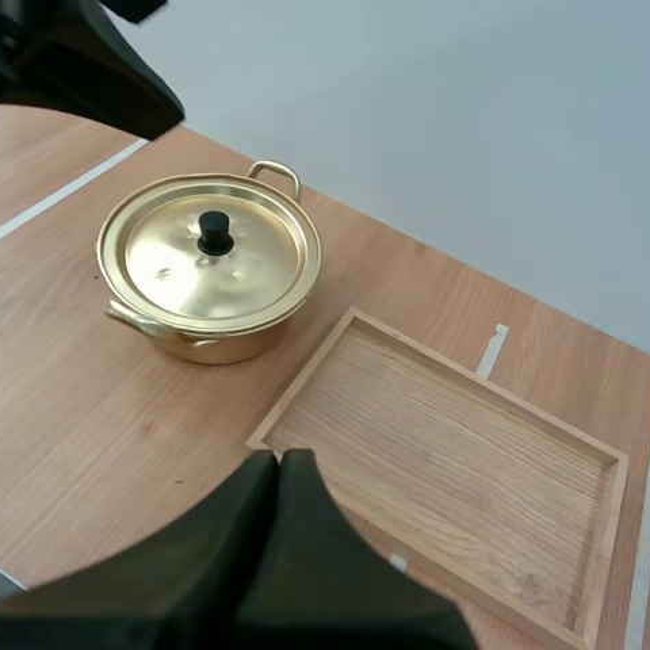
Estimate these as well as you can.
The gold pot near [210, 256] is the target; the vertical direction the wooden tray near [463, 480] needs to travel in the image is up.
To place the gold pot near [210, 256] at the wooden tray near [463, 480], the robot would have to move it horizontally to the right in the image.
